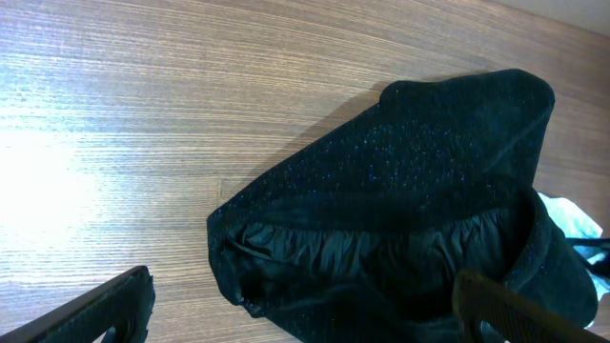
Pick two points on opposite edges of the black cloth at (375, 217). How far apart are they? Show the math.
True size ≈ 31.2 cm
Opposite edges: (208, 239), (537, 197)
Apparent size = sqrt((537 - 208)^2 + (239 - 197)^2) = 332 px
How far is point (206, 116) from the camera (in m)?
0.31
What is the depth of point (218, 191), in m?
0.31
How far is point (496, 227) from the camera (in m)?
0.33
